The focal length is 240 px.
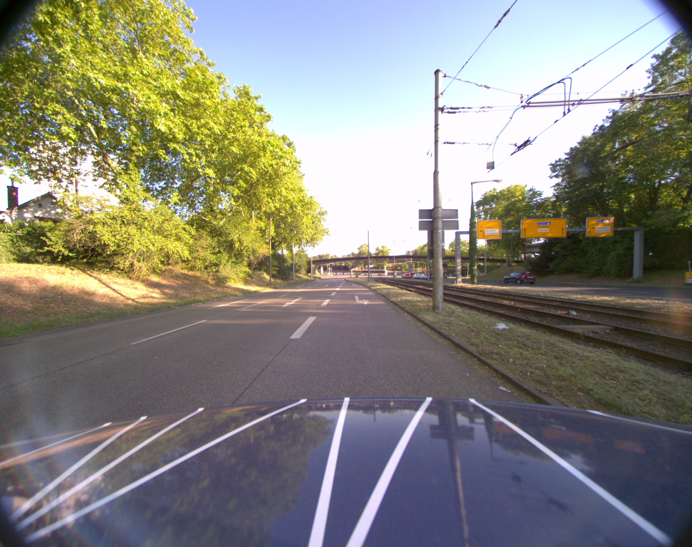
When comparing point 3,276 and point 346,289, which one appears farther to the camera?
point 346,289

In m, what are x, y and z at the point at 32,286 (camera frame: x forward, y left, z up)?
(10.90, 14.12, -0.46)

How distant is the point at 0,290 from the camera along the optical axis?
978 cm

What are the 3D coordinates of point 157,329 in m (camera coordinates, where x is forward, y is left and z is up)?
(8.15, 6.36, -1.79)

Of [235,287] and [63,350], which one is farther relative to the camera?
[235,287]

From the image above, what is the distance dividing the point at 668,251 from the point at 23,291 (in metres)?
49.7

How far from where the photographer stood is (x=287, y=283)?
138ft

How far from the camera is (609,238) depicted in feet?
98.4

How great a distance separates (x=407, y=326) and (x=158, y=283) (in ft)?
58.6

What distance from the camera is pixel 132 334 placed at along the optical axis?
24.6ft

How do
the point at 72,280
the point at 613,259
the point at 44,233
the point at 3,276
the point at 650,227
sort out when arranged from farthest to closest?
the point at 613,259, the point at 650,227, the point at 44,233, the point at 72,280, the point at 3,276

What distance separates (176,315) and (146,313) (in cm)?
138

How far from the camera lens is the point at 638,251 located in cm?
2526

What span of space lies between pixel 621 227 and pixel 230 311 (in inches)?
1470

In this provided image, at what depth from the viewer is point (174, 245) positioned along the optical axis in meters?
15.5

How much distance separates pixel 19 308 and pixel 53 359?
23.1 ft

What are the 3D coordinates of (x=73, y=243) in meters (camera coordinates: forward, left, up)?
(14.48, 16.30, 1.97)

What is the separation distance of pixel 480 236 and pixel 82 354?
29.4 meters

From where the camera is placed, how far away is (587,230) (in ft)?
82.2

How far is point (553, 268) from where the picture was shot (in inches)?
1472

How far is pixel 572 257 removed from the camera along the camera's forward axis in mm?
35635

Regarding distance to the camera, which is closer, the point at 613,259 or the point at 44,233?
the point at 44,233

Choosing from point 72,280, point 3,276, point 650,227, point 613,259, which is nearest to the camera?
point 3,276
